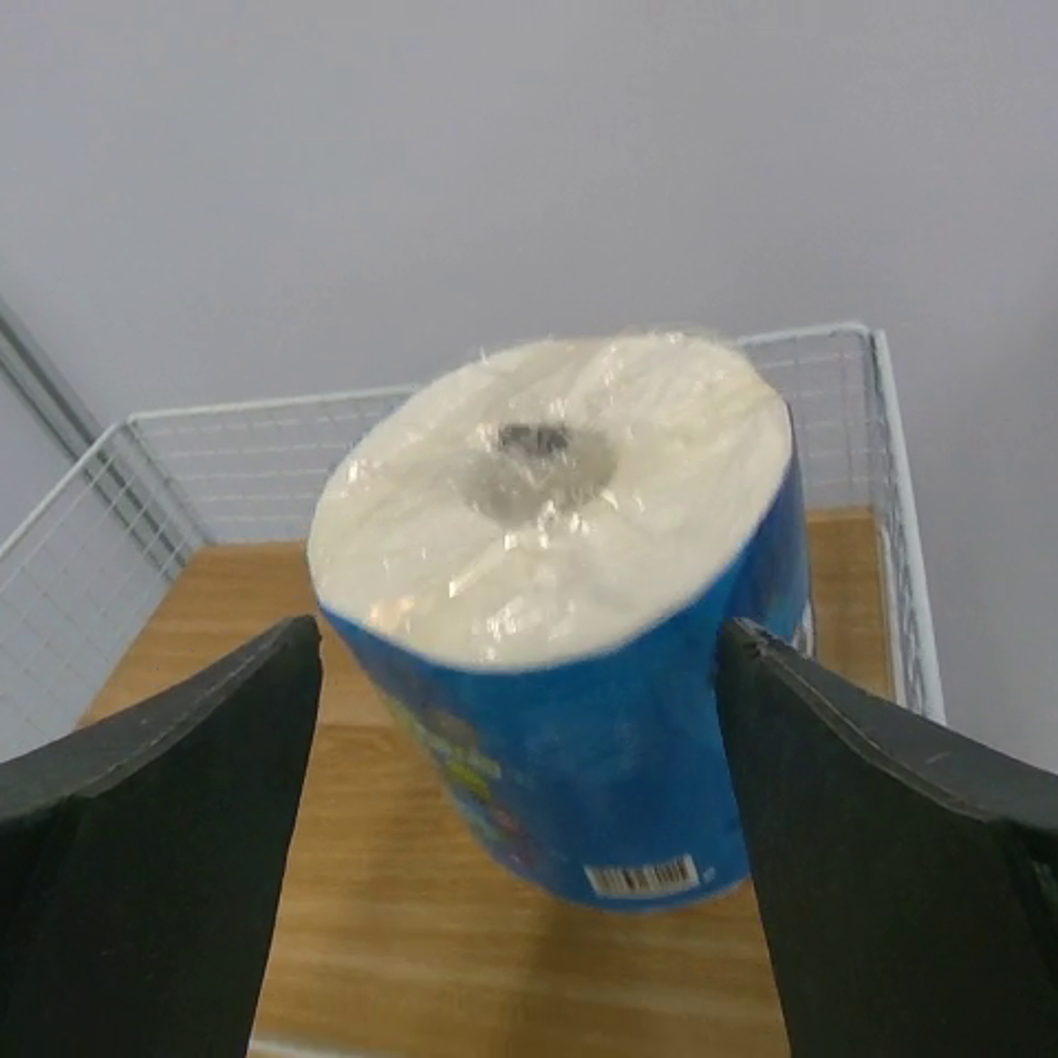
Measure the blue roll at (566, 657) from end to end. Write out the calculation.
Real size ≈ 14.1 cm
Edges: (542, 342), (585, 902)
Apparent size = √((585 − 542)² + (902 − 342)²) = 562 px
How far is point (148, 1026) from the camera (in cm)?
8.4
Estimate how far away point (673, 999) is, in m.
0.20
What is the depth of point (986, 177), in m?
0.37
